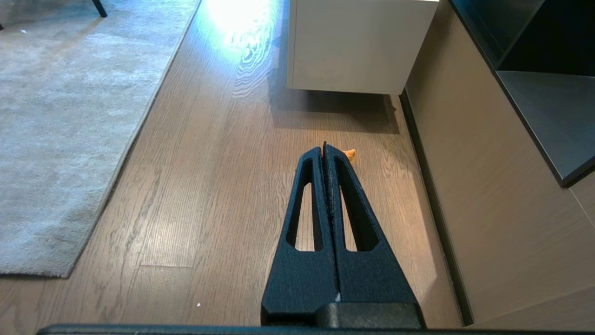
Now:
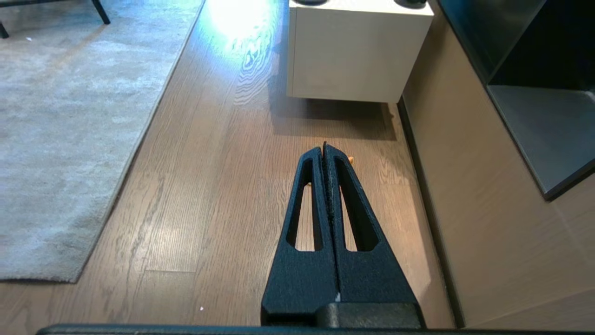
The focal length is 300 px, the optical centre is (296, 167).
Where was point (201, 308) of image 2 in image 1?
[197, 304]
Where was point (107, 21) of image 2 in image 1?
[103, 14]
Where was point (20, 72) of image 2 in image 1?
[13, 64]
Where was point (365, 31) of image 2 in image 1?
[367, 19]
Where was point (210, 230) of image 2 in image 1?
[208, 224]
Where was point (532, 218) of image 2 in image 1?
[545, 207]
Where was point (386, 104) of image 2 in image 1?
[388, 96]
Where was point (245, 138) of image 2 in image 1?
[244, 131]
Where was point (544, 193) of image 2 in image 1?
[560, 180]
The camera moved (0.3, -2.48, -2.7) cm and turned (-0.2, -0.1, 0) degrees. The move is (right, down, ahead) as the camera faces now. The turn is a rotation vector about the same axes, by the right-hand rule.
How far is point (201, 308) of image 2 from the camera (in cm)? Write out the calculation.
Match in image 1: (197, 304)
Lens distortion: small
Without the rotation = (197, 304) rotated by (0.2, 0.1, 0) degrees = (198, 303)
Disparity in y = 303 - 308 = -5 px, too small to triangulate
Depth ≈ 70.0 cm
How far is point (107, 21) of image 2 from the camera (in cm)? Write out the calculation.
Match in image 1: (103, 14)
Lens distortion: small
Without the rotation = (103, 14) rotated by (0.2, 0.1, 0) degrees = (103, 13)
Disparity in y = 13 - 21 = -8 px, too small to triangulate
Depth ≈ 139.9 cm
